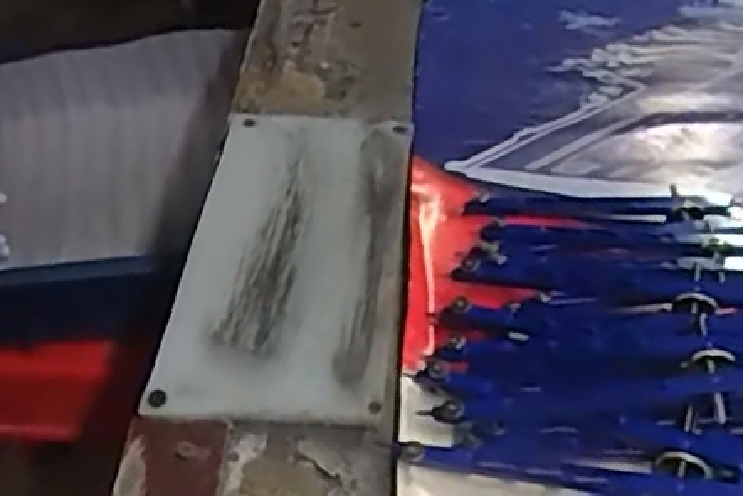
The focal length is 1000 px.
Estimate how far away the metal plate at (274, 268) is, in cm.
44.9
